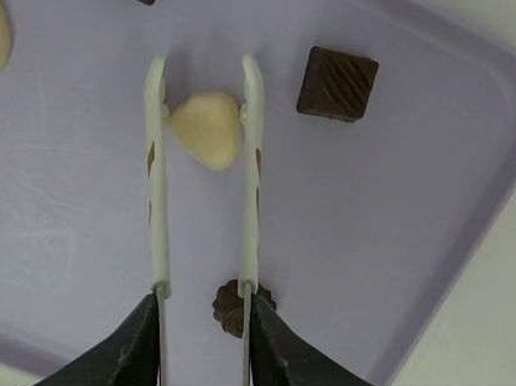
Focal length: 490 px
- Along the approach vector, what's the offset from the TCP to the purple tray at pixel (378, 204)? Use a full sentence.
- The remaining forward travel before the fingers are even with the purple tray at pixel (378, 204) is 7.3 cm.
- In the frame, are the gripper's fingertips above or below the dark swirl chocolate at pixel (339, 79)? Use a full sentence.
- The gripper's fingertips appear below the dark swirl chocolate at pixel (339, 79) in the frame.
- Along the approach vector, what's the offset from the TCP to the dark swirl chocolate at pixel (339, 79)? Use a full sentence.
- The remaining forward travel before the fingers are even with the dark swirl chocolate at pixel (339, 79) is 8.8 cm.
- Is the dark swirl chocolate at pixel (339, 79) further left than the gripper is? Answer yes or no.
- No.
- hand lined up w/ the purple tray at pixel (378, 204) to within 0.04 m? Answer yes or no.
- No.
